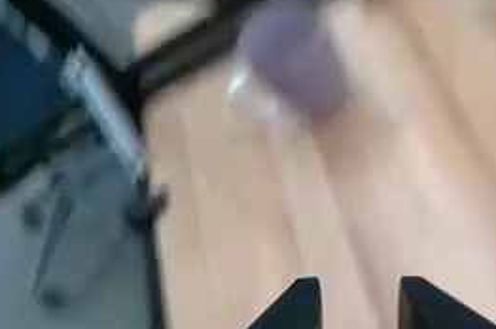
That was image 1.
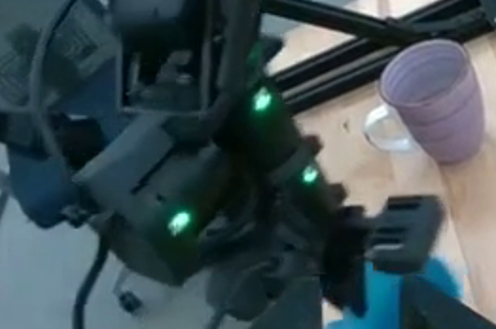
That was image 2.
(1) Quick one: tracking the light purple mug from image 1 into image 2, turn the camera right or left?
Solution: right
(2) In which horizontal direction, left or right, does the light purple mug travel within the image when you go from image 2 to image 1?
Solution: left
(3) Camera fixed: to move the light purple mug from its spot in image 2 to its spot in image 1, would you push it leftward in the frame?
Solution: yes
